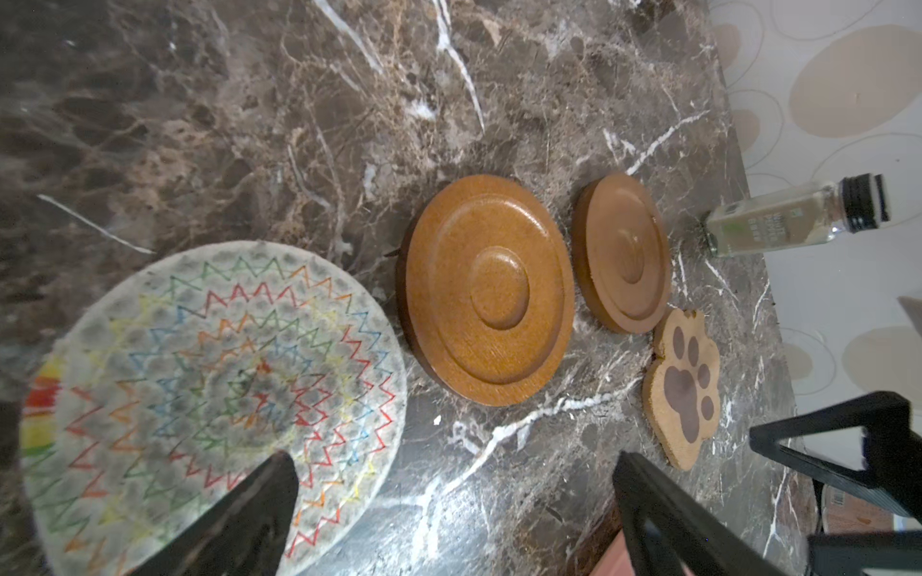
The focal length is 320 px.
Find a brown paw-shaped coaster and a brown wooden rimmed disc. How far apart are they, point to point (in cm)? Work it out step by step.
Brown paw-shaped coaster: at (680, 385), depth: about 26.3 cm
Brown wooden rimmed disc: at (484, 274), depth: about 16.3 cm
Difference across the image: about 18.6 cm
Depth difference = 26.3 - 16.3 = 10.0 cm
Distance = sqrt(difference across the image^2 + depth difference^2) = sqrt(18.6^2 + 10.0^2) = 21.1 cm
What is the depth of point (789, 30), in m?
0.402
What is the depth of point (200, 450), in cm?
9.9
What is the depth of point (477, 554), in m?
0.155
